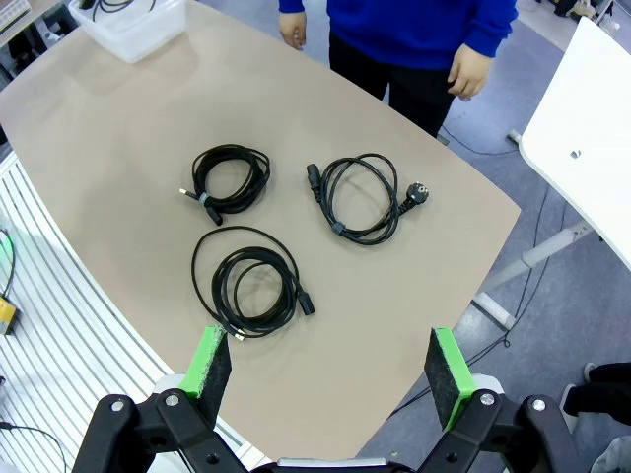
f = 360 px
1. Say the depth of the spot at column 83, row 337. I need it in m.
approx. 0.602 meters
2. Is the spot at column 411, row 59 farther from the camera than the spot at column 395, row 246, or is it the other way around?
the spot at column 411, row 59
3. In terms of distance to the camera, which is greater: the spot at column 233, row 198 or the spot at column 336, row 417?
the spot at column 233, row 198
4. The spot at column 273, row 350 is how far from the camera (m)?
approx. 0.489 meters
5. The spot at column 33, row 373 — depth (m)?
approx. 0.562 meters
